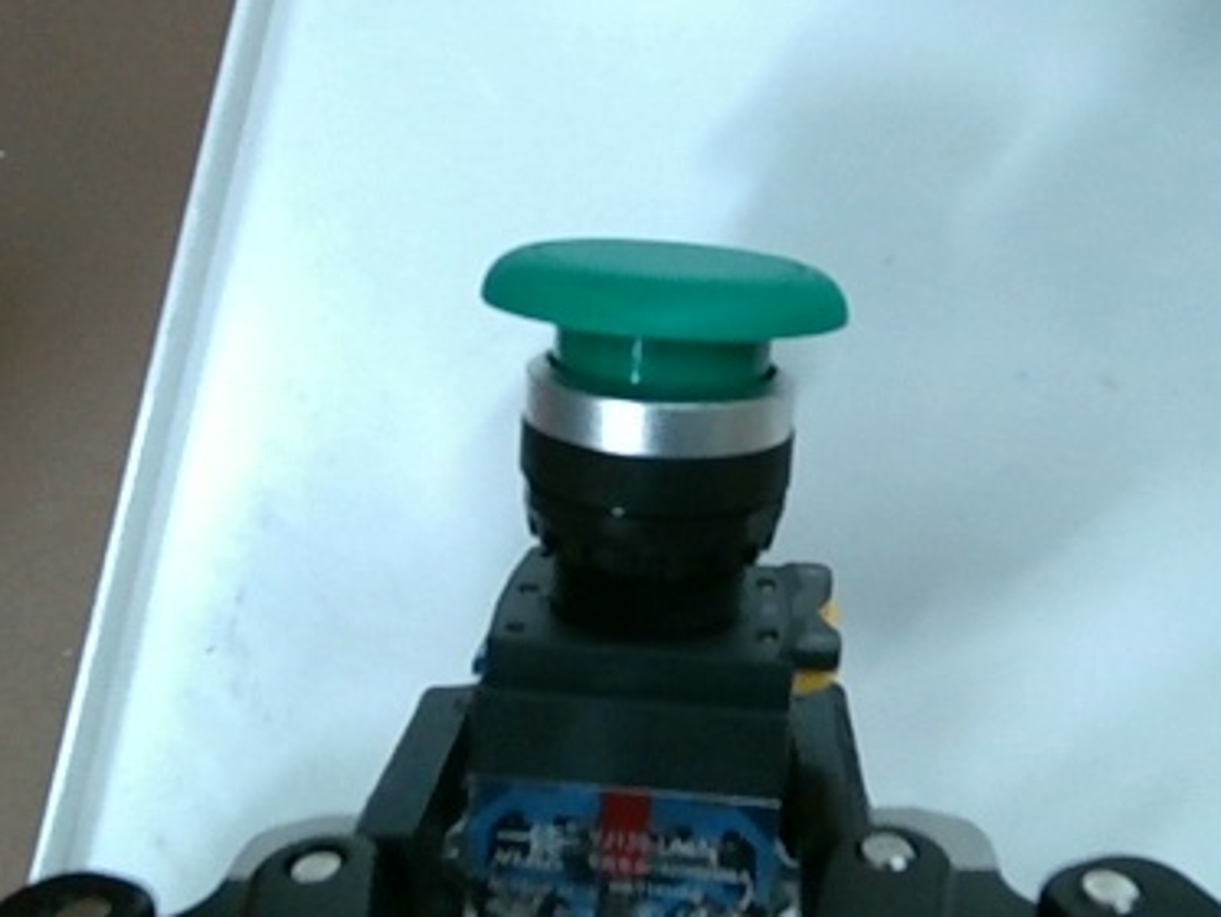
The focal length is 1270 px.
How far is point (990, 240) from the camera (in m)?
0.252
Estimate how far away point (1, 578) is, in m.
0.278
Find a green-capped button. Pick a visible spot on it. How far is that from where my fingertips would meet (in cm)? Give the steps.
Where the fingertips would meet: pixel (632, 748), depth ≈ 16.4 cm
Green-capped button: pixel (666, 322), depth ≈ 13.1 cm
Forward = object depth - fingertip depth = 13.1 - 16.4 = -3.3 cm
Right of the fingertips ≈ 0.6 cm
Down from the fingertips ≈ -5.6 cm
Straight-line distance = √(forward² + right² + down²) = √((-3.3)² + 0.6² + (-5.6)²) = 6.5 cm
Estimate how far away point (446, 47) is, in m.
0.252
